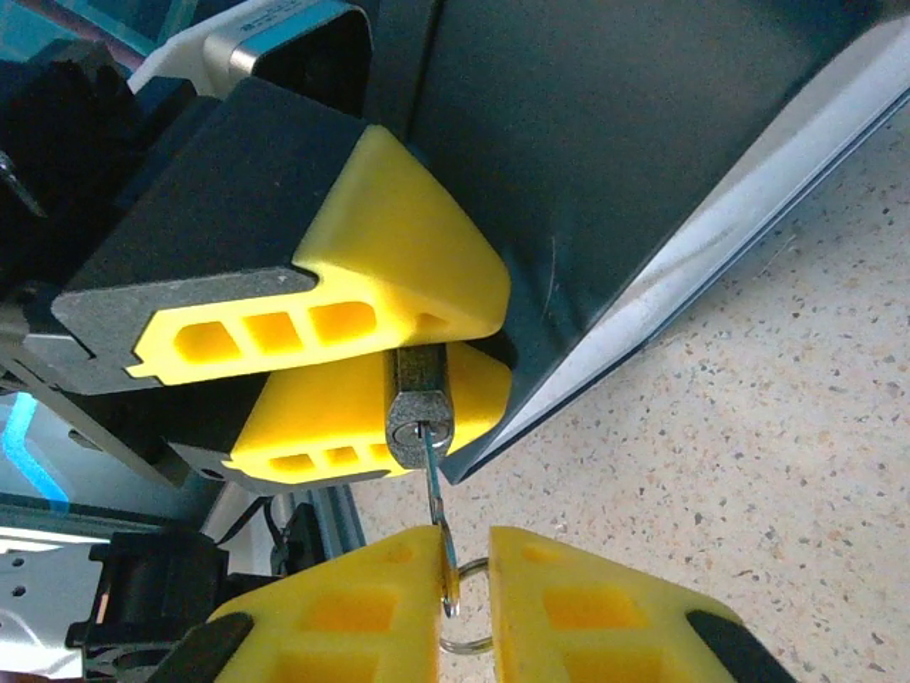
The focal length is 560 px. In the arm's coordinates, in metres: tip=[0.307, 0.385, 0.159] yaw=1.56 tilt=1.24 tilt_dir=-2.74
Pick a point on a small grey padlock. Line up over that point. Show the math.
Small grey padlock: at (420, 406)
Where the gripper would land: (826, 627)
Offset right in the image: about 0.000 m
Offset up in the image: about 0.025 m
Image right, in the arm's axes = (cos(yaw), sin(yaw)) = (cos(1.56), sin(1.56)) = (0.011, 1.000)
Image up, in the arm's axes = (-sin(yaw), cos(yaw)) = (-1.000, 0.011)
Move = offset right * image right + offset up * image up = 0.000 * (0.011, 1.000) + 0.025 * (-1.000, 0.011) = (-0.025, 0.000) m
Goal = tip + move = (0.307, 0.385) + (-0.025, 0.000) = (0.282, 0.385) m
Length of the move = sqrt((-0.025)^2 + 0.000^2) = 0.025 m
Already lined up (within 0.02 m)? 0.025 >= 0.02, so no
